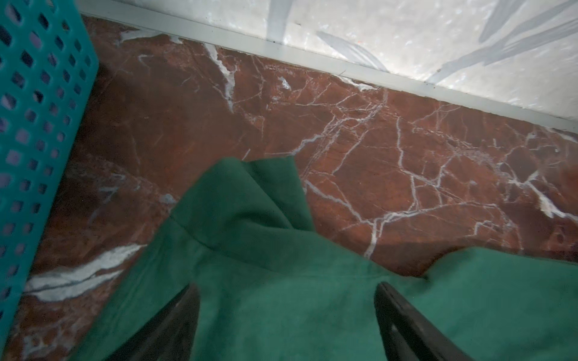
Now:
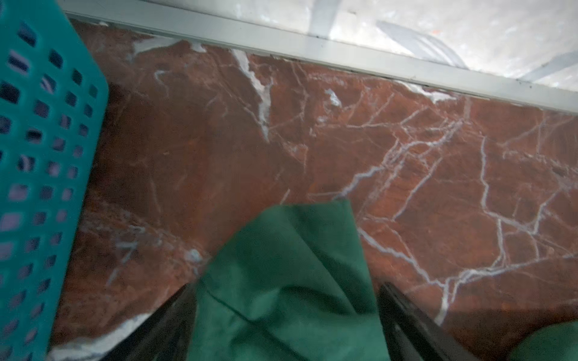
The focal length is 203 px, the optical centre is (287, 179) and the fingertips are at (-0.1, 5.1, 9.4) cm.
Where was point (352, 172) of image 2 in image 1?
[300, 138]
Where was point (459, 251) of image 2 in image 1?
[383, 199]
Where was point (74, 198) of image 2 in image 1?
[65, 142]
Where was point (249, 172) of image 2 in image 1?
[217, 135]
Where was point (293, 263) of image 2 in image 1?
[247, 198]
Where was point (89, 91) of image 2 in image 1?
[85, 60]
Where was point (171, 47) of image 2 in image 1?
[153, 38]
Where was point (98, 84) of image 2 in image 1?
[91, 57]
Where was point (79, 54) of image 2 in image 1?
[80, 29]
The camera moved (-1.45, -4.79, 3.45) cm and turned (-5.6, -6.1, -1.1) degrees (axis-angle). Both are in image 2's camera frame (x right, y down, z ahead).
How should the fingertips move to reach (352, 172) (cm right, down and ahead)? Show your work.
Same point in image 1: (300, 138)
Lens distortion: small
Corrected for the turn = (300, 138) rotated by (5.6, 6.1, 1.1) degrees = (324, 117)
Shift in y = 117 − 172 = -55 px
Pixels from centre = 117 − 179 = -62 px
Depth = (focal length × move down − pixels from centre × move ahead) ÷ shift = (203 × (-4.79) − (-62) × 3.45) ÷ (-55) = (-972.37 − (-213.9)) ÷ (-55) = -758.47 ÷ (-55) = 13.8 cm
Right of the camera = (x − centre x) × depth ÷ focal length = (352 − 287) × 13.8 ÷ 203 = 4.4 cm
Down from the camera = (y − centre y) × depth ÷ focal length = (172 − 179) × 13.8 ÷ 203 = -0.5 cm
From the fingertips = (right, down, depth) − fingertips = (4.4, -0.5, 13.8) − (-0.1, 5.1, 9.4) = (4.5, -5.6, 4.4) cm
Would the fingertips close on that exact spot? no
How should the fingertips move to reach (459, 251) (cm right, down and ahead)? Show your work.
Same point in image 1: (383, 199)
Lens distortion: small
Corrected for the turn = (383, 199) rotated by (5.6, 6.1, 1.1) degrees = (410, 182)
Shift in y = 182 − 251 = -69 px
Pixels from centre = 182 − 179 = 3 px
Depth = (focal length × move down − pixels from centre × move ahead) ÷ shift = (203 × (-4.79) − 3 × 3.45) ÷ (-69) = (-972.37 − 10.35) ÷ (-69) = -982.72 ÷ (-69) = 14.2 cm
Right of the camera ≈ 12.1 cm
Down from the camera ≈ 4.8 cm
From the fingertips = (right, down, depth) − fingertips = (12.1, 4.8, 14.2) − (-0.1, 5.1, 9.4) = (12.2, -0.3, 4.8) cm
Would the fingertips close on that exact spot? no
